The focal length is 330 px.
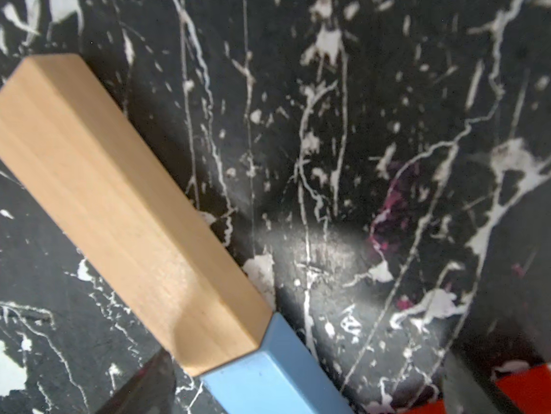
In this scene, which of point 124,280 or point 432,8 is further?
point 124,280

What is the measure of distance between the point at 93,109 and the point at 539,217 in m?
0.113

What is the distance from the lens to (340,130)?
0.259 ft

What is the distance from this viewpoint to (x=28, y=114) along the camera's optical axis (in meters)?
0.085

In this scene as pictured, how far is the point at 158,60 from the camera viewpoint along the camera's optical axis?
8.5cm

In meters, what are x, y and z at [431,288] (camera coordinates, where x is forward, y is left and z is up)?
(0.090, -0.044, -0.021)

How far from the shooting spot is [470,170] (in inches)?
2.89

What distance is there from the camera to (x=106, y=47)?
8.8cm

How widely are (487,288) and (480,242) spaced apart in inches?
0.54

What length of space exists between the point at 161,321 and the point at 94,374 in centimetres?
7.2

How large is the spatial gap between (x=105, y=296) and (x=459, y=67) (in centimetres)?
13.2

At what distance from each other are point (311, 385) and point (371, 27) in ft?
0.316

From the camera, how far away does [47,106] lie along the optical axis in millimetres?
83

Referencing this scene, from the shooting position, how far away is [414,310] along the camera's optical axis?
9.4 centimetres

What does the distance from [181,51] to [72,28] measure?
0.031m

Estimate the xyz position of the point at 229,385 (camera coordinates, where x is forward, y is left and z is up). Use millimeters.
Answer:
(106, 13, -50)

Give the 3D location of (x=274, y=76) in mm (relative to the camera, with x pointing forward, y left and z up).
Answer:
(78, 0, 30)

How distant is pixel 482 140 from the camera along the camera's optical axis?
70 mm

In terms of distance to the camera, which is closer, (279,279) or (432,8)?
(432,8)

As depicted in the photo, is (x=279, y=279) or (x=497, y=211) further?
(x=279, y=279)

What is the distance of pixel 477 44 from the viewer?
0.205ft
